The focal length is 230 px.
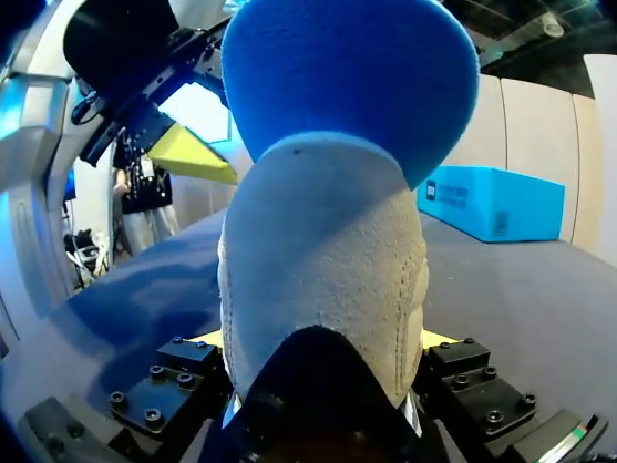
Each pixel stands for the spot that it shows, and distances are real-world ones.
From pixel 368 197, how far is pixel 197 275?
265mm

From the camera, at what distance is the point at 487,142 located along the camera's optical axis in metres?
1.448

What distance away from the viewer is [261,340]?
0.062m

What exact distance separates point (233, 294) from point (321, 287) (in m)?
0.028

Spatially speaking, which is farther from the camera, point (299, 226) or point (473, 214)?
point (473, 214)

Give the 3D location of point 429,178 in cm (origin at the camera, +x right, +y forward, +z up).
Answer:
(33.3, 57.7, 15.1)

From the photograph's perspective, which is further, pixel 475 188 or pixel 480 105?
pixel 480 105

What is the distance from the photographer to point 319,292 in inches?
2.35

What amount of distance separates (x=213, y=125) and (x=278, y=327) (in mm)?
2099

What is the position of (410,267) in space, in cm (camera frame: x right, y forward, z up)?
(3.1, 6.5, -1.1)

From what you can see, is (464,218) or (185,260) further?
(464,218)

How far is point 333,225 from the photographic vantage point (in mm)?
62

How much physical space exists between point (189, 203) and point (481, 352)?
87.14 inches

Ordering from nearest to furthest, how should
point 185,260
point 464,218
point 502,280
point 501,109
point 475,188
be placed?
point 502,280, point 185,260, point 475,188, point 464,218, point 501,109

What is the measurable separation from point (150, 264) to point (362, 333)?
35.9 centimetres

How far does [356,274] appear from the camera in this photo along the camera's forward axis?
0.061 meters

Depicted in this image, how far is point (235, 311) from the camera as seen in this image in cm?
6.7

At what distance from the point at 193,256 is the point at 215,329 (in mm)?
202

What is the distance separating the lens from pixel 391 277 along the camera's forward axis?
6.3 cm

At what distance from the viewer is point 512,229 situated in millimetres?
328

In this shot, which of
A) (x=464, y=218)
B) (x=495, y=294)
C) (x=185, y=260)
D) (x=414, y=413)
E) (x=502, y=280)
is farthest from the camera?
(x=464, y=218)

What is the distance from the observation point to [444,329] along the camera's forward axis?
5.87 inches

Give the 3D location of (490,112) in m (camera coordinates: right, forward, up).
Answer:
(1.531, 1.354, 1.064)
